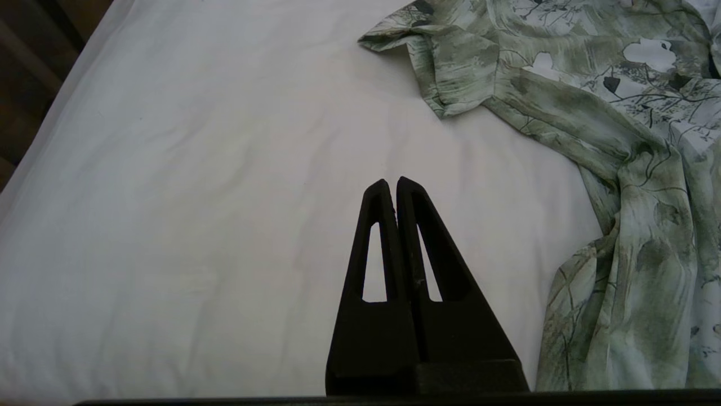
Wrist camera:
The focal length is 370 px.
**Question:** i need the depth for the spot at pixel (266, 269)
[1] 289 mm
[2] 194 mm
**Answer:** 1

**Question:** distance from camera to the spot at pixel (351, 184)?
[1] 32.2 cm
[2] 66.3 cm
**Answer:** 1

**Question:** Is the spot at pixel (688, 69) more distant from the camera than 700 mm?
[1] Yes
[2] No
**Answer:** 2

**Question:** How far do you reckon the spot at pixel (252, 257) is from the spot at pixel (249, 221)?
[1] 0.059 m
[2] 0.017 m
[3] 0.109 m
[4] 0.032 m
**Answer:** 4

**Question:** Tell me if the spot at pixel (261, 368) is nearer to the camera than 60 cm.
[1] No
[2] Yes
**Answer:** 2

